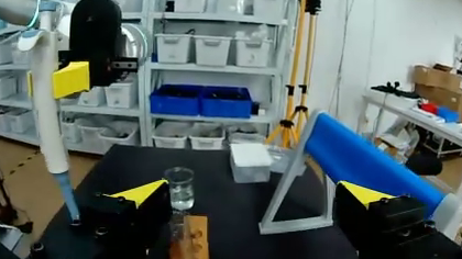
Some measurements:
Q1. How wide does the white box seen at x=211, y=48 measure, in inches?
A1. 9.8 in

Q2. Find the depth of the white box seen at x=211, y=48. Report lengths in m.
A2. 1.728 m

